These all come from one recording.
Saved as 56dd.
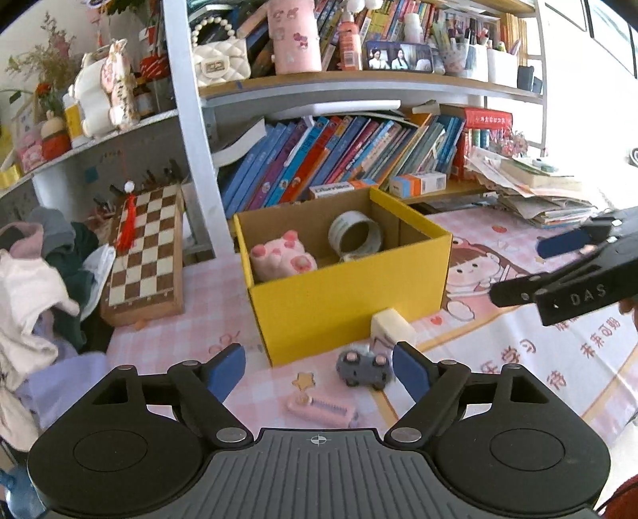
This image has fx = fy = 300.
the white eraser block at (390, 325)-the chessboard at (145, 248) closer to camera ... white eraser block
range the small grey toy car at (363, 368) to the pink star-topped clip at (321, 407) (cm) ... 6
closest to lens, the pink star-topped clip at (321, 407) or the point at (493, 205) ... pink star-topped clip at (321, 407)
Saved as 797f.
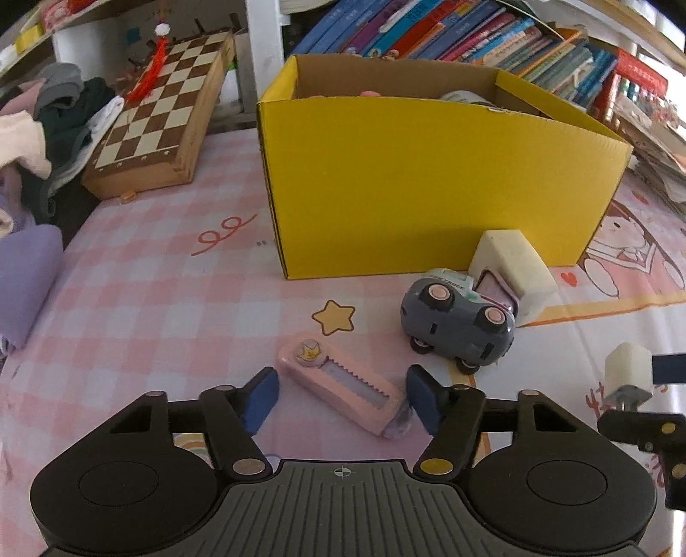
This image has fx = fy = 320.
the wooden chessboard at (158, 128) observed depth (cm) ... 28
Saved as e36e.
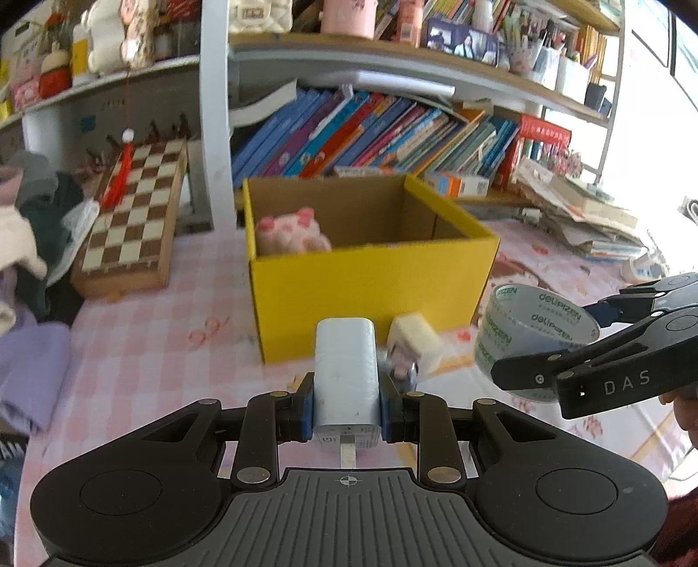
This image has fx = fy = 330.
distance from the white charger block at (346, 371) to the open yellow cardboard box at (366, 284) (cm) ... 16
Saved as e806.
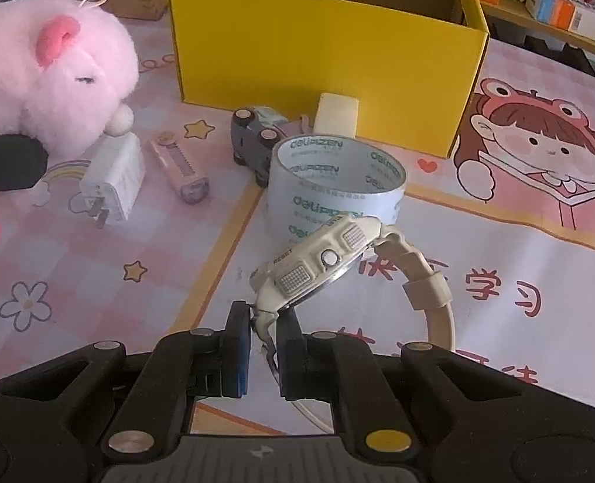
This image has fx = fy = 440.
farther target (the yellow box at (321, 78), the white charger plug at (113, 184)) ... yellow box
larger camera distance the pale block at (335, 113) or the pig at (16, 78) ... pale block
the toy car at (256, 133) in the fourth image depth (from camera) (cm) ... 29
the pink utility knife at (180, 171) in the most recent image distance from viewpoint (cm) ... 30
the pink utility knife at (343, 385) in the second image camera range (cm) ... 15
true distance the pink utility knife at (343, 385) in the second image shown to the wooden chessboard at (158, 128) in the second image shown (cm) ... 34
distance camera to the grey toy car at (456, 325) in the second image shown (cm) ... 15
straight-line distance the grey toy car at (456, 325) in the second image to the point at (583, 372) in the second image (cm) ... 11
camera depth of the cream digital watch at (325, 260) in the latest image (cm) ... 13
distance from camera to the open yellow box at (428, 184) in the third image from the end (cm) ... 16
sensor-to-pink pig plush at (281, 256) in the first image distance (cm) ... 42
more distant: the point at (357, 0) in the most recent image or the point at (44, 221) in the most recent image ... point at (357, 0) in the most recent image
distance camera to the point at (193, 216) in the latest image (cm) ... 30
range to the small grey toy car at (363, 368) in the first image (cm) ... 29
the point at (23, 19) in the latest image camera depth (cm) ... 10
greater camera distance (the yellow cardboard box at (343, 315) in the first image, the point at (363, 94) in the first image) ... point at (363, 94) in the first image
